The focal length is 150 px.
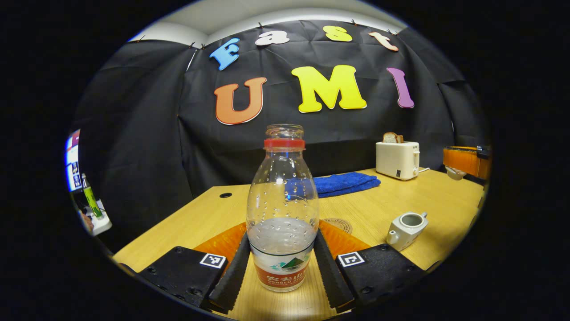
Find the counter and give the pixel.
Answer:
(373, 209)

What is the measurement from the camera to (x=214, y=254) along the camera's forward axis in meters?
0.073

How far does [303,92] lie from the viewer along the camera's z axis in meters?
0.572

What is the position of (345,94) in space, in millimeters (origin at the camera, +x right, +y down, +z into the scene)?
(290, -369, 554)

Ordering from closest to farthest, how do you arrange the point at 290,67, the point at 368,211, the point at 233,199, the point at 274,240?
1. the point at 274,240
2. the point at 368,211
3. the point at 233,199
4. the point at 290,67

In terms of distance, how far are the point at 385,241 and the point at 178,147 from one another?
91.5 centimetres

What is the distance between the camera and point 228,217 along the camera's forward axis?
0.331 metres

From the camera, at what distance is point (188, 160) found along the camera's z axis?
26.47 inches

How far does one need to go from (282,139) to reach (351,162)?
613mm

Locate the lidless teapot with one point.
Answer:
(406, 228)

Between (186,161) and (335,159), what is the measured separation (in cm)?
78.0

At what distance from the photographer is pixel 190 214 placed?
1.118 ft

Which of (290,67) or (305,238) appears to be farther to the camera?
(290,67)

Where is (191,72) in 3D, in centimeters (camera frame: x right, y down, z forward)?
(-61.9, -69.7, 60.3)

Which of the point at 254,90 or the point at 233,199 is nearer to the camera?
the point at 233,199

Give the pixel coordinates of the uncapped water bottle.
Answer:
[282, 209]

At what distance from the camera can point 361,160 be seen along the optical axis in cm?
62.0

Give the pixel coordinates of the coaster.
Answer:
(336, 223)

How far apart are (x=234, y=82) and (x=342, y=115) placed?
23.12 inches

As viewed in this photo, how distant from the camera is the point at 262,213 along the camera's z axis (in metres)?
0.093

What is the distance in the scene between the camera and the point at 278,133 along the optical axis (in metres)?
0.098
